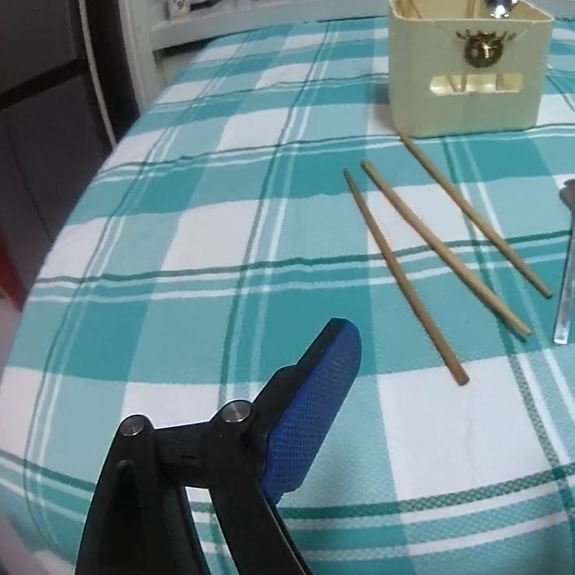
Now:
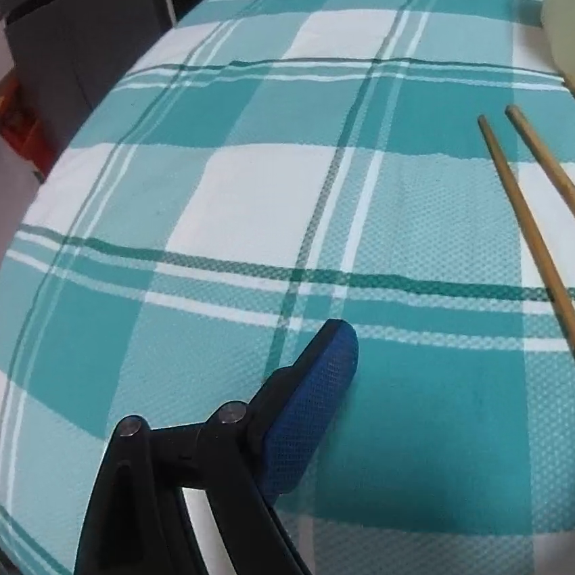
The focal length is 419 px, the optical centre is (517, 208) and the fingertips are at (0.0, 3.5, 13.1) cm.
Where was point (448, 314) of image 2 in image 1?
[328, 272]
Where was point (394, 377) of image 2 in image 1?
[299, 306]
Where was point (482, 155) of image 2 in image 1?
[345, 191]
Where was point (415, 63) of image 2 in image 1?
[303, 143]
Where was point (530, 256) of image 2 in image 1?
[373, 239]
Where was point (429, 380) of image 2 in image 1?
[319, 304]
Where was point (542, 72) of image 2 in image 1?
[386, 134]
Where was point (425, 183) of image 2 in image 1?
[312, 211]
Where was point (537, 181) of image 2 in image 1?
[378, 200]
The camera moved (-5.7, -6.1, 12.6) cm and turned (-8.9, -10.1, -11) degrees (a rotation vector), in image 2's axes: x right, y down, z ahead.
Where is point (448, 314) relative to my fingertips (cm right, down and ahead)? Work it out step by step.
Same point in image 1: (328, 272)
Lens distortion: large, but it has little effect on this depth
With the camera's turn undone = (328, 272) rotated by (8.9, 10.1, 11) degrees = (410, 177)
Disparity in y = 177 - 314 = -137 px
Pixels from centre = 177 - 208 = -31 px
Depth = (focal length × move down - pixels from centre × move ahead) / disparity = (419 × (-6.1) - (-31) × 12.6) / (-137) = (-2555.9 - (-390.6)) / (-137) = -2165.3 / (-137) = 15.8 cm
Right of the camera = (x - centre x) × depth / focal length = (448 - 517) × 15.8 / 419 = -2.6 cm
Down from the camera = (y - centre y) × depth / focal length = (314 - 208) × 15.8 / 419 = 4.0 cm
From the fingertips = (right, down, depth) - fingertips = (-2.6, 4.0, 15.8) - (0.0, 3.5, 13.1) = (-2.6, 0.5, 2.7) cm
Between the fingers? no
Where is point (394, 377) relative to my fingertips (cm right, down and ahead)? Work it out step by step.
Same point in image 1: (299, 306)
Lens distortion: large, but it has little effect on this depth
With the camera's turn undone = (299, 306) rotated by (8.9, 10.1, 11) degrees = (381, 202)
Disparity in y = 202 - 377 = -175 px
Pixels from centre = 202 - 208 = -6 px
Depth = (focal length × move down - pixels from centre × move ahead) / disparity = (419 × (-6.1) - (-6) × 12.6) / (-175) = (-2555.9 - (-75.6)) / (-175) = -2480.3 / (-175) = 14.2 cm
Right of the camera ≈ -4.6 cm
Down from the camera ≈ 6.3 cm
From the fingertips = (right, down, depth) - fingertips = (-4.6, 6.3, 14.2) - (0.0, 3.5, 13.1) = (-4.6, 2.8, 1.1) cm
Between the fingers? no
